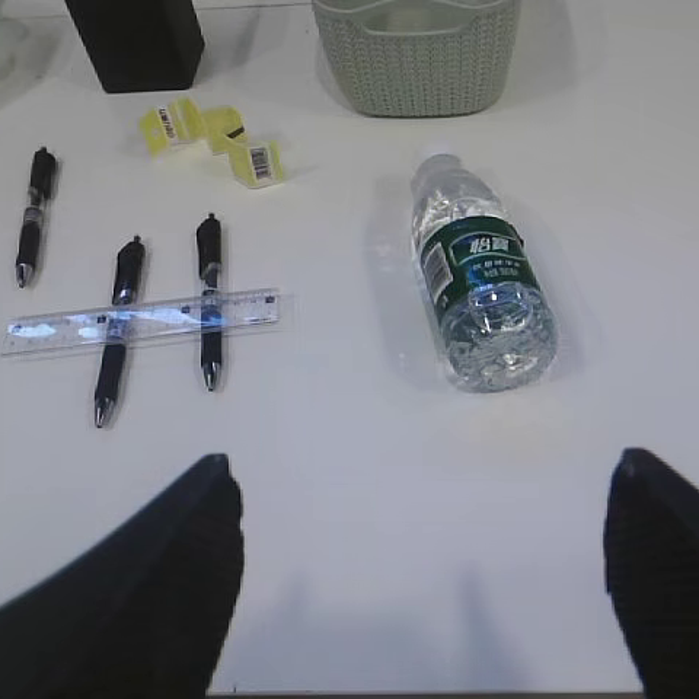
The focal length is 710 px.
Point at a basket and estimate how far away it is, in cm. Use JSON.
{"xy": [415, 50], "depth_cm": 49.7}
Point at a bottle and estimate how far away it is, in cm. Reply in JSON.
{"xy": [482, 278], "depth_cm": 36.9}
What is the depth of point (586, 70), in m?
0.584
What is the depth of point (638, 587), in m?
0.104
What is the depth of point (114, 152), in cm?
55.2
